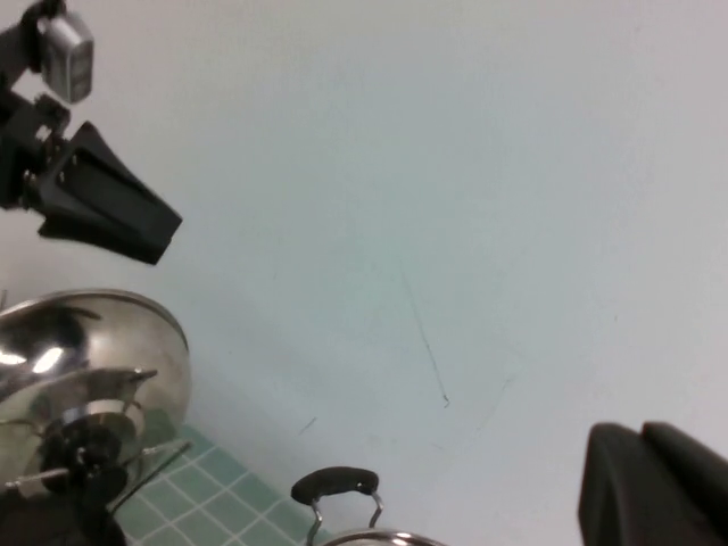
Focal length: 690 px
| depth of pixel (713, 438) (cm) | 53.2 |
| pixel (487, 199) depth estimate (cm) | 58.9 |
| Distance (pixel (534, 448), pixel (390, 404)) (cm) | 14.1 |
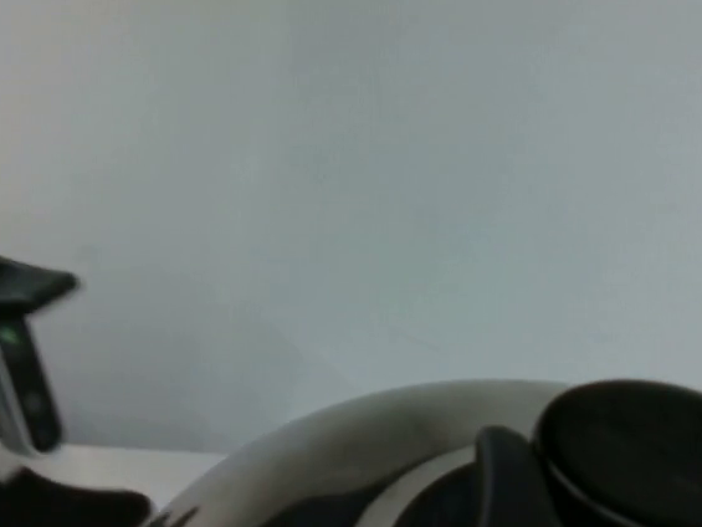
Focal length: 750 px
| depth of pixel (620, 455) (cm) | 10.7 |
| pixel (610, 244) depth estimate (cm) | 68.7 |
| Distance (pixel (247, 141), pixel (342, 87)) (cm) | 14.2 |
